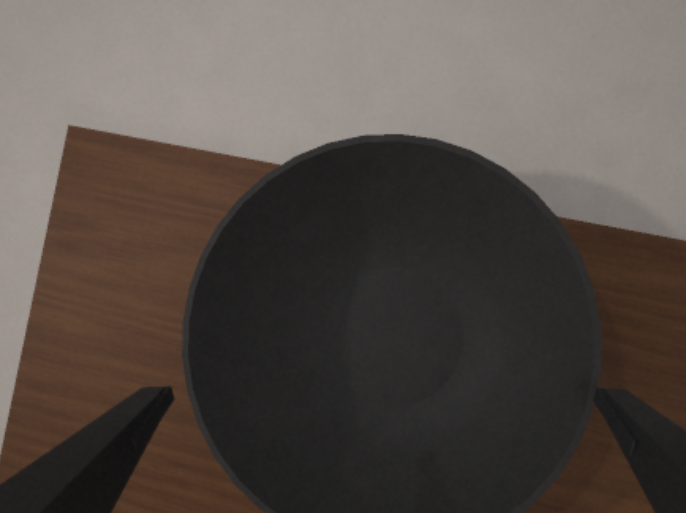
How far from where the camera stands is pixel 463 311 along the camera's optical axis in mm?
227

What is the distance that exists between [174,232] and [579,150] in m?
0.230

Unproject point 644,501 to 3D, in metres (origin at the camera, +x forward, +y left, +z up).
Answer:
(0.201, -0.152, -0.123)

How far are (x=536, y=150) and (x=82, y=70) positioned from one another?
0.902ft

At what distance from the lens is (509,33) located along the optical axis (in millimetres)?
246

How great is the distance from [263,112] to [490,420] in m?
0.211

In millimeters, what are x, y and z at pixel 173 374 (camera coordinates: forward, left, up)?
(265, 98, -70)

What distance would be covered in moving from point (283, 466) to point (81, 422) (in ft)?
0.475

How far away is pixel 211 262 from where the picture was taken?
209 mm

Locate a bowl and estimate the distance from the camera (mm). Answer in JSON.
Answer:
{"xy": [391, 346], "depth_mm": 234}

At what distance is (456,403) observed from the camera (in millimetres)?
222

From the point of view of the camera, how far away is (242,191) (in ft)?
0.877

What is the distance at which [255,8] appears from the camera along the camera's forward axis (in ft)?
0.921

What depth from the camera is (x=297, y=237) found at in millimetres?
232

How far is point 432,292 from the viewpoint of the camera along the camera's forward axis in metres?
0.233
